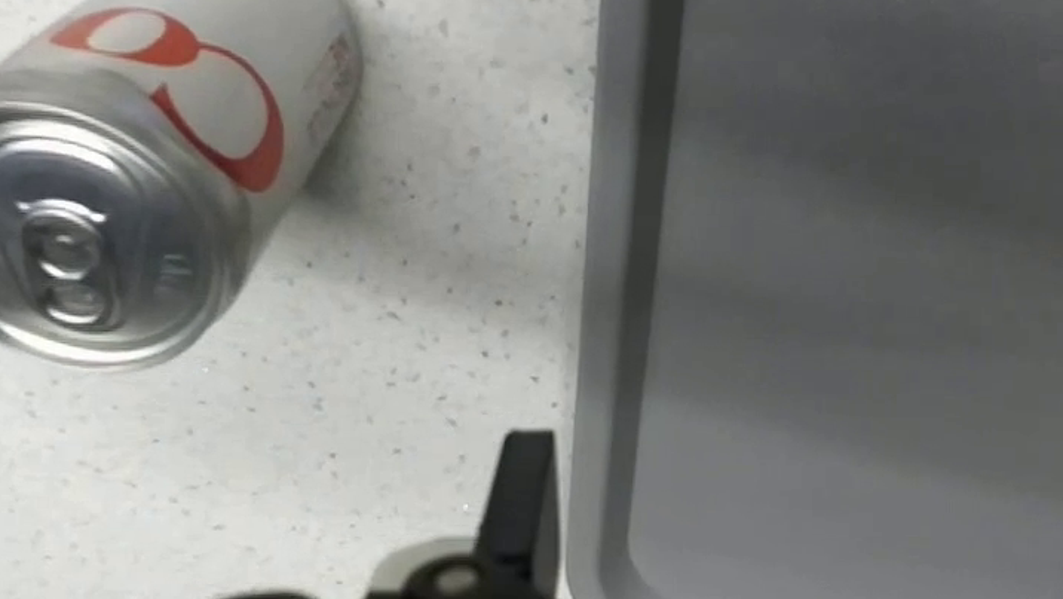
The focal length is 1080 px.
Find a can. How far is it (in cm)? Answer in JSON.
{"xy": [110, 162], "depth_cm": 18.1}
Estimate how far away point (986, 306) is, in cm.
31.5
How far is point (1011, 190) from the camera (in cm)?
29.3
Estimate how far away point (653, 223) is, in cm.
29.8
